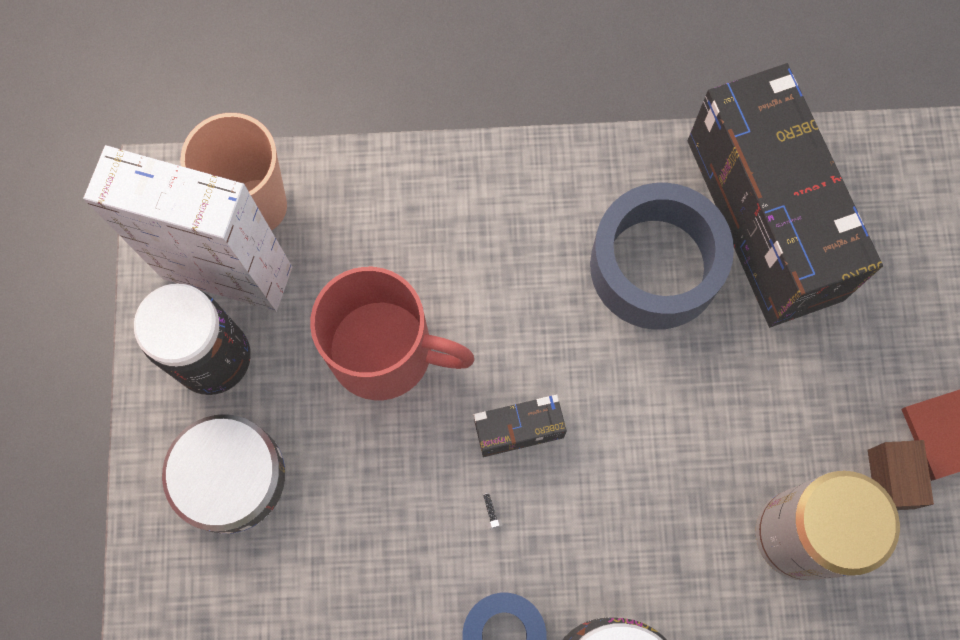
The photo places the box at [190, 227] at a depth of 0.704 m.
The photo places the can at [223, 474] at a depth of 0.808 m.
The photo places the block at [902, 473] at a depth of 0.798 m.
The photo places the spot at [627, 205] at a depth of 0.843 m.
The photo places the spot at [307, 231] at a depth of 0.891 m.
The photo places the spot at [392, 281] at a depth of 0.804 m.
Of the spot at [834, 261] and the spot at [93, 606], the one farther from the camera is the spot at [93, 606].
